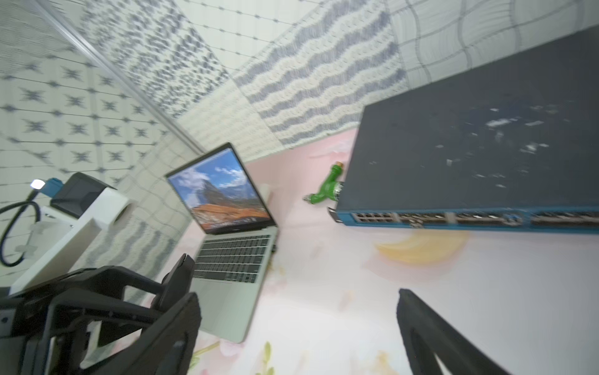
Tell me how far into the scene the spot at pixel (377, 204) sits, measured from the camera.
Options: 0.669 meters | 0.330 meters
0.330 meters
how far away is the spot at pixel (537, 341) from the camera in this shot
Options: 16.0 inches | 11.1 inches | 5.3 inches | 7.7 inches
7.7 inches
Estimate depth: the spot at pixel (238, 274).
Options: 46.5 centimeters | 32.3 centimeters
46.5 centimeters
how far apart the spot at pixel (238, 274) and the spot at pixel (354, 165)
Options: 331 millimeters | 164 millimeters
331 millimeters
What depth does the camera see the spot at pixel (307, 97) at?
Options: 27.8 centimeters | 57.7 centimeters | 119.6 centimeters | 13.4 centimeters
57.7 centimeters
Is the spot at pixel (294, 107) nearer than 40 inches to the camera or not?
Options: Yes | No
Yes
